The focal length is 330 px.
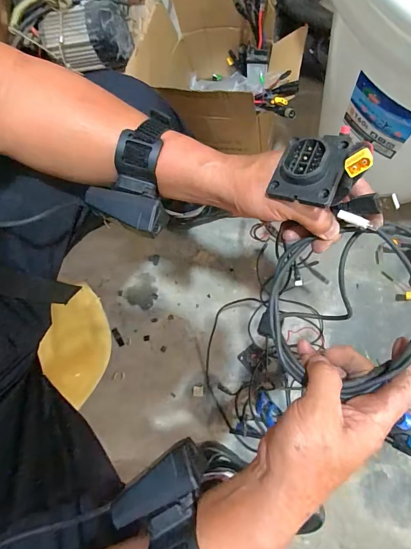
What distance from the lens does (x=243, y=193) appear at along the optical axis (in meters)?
0.263

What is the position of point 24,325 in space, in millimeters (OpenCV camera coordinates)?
(-220, 54, 480)

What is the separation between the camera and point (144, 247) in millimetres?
854

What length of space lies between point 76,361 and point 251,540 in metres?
0.409

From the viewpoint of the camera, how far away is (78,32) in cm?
71.1

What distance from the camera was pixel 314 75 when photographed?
2.552 feet

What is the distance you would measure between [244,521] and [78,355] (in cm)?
40.6

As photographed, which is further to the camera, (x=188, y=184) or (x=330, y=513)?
(x=330, y=513)

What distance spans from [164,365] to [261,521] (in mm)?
574

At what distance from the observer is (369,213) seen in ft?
0.786

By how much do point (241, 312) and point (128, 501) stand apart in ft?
1.728

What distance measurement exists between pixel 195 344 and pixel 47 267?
427mm

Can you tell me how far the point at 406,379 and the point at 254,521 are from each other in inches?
5.86

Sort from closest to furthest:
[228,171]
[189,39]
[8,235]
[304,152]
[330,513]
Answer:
[304,152]
[228,171]
[8,235]
[189,39]
[330,513]

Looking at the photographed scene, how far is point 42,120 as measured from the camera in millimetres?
286

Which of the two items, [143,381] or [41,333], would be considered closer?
[41,333]

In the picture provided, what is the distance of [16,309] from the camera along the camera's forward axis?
18.29 inches

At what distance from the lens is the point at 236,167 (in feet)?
0.879

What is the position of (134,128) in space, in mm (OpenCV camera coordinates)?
(-59, -133, 293)

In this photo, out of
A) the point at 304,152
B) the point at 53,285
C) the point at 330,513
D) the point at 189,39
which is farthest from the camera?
the point at 330,513

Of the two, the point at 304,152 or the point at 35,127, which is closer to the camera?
the point at 304,152

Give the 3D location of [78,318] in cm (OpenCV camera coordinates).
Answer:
(-19.7, 6.0, 60.5)

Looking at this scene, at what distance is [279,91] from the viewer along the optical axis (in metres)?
0.484
